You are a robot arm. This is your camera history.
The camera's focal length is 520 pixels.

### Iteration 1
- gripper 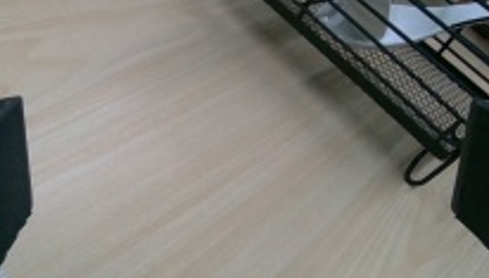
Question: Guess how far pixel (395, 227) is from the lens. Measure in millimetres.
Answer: The distance from the camera to pixel (395, 227) is 250 mm.


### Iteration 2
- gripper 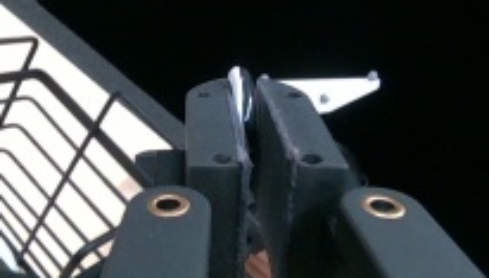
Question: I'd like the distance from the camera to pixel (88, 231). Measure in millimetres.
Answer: Pixel (88, 231) sits 357 mm from the camera.


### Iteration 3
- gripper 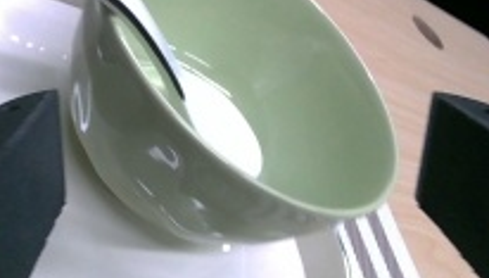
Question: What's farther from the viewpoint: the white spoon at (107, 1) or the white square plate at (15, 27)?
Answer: Of the white spoon at (107, 1) and the white square plate at (15, 27), the one farther from the camera is the white square plate.

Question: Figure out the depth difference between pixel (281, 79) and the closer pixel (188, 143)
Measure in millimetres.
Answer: The extra depth of pixel (281, 79) over pixel (188, 143) is 102 mm.

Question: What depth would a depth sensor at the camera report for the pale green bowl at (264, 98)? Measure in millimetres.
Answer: The distance from the camera to the pale green bowl at (264, 98) is 228 mm.

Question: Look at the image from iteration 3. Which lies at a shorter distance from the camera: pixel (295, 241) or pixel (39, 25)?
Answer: Between pixel (295, 241) and pixel (39, 25), the one more in the foreground is pixel (39, 25).

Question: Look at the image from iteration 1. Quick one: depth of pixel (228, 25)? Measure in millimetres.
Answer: By my estimate, pixel (228, 25) is 309 mm from the camera.

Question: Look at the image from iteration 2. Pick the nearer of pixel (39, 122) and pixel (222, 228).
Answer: Of pixel (39, 122) and pixel (222, 228), nearest the camera position is pixel (222, 228).

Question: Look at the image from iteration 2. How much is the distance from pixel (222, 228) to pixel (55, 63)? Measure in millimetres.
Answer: Between pixel (222, 228) and pixel (55, 63), the distance is 451 mm.

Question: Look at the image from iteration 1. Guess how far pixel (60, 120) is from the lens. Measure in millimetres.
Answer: Relative to the camera, pixel (60, 120) sits at a depth of 210 mm.

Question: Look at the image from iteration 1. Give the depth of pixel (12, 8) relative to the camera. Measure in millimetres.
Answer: Pixel (12, 8) lies at roughly 243 mm from the camera.

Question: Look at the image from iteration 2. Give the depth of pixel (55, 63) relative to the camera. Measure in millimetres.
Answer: The distance between the camera and pixel (55, 63) comes out to 486 mm.

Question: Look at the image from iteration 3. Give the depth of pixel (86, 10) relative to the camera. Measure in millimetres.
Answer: Pixel (86, 10) lies at roughly 139 mm from the camera.

